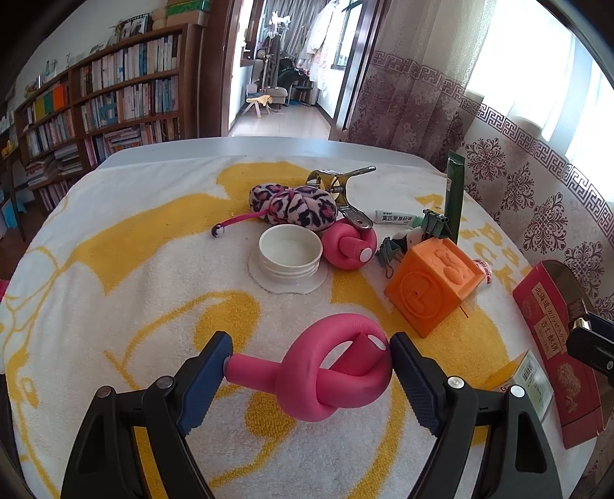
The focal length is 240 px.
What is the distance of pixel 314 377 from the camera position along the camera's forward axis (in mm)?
87

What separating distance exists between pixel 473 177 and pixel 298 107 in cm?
417.2

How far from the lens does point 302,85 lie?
3277 millimetres

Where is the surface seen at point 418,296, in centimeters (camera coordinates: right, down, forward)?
(8.0, 1.9, 16.1)

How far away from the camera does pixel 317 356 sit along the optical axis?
91 mm

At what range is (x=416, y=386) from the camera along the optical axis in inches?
3.06

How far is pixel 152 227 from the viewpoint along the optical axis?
0.650 ft

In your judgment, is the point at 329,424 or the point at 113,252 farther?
the point at 113,252

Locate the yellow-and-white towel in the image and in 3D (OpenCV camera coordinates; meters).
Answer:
[114, 268], at (-0.175, -0.001, 0.157)

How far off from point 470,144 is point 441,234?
537 millimetres

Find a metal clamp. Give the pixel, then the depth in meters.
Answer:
(338, 184), 0.231 meters

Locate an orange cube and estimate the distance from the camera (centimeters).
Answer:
(433,284), 14.6 centimeters

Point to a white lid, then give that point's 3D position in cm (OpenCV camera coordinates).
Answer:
(290, 253), at (-1.6, -1.4, 18.5)

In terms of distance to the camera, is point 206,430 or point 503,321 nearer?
point 206,430

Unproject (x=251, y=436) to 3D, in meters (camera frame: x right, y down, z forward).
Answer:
(-0.032, 0.091, 0.104)

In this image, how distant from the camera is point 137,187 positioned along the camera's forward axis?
9.60 inches

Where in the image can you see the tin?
[553, 338]

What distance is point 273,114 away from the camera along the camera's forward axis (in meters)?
2.999

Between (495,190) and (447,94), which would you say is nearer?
(447,94)

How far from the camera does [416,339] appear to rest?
165 mm

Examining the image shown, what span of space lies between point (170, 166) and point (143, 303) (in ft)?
0.826

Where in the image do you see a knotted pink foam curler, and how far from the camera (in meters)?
(329, 372), 0.093 meters

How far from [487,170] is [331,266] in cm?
61.1
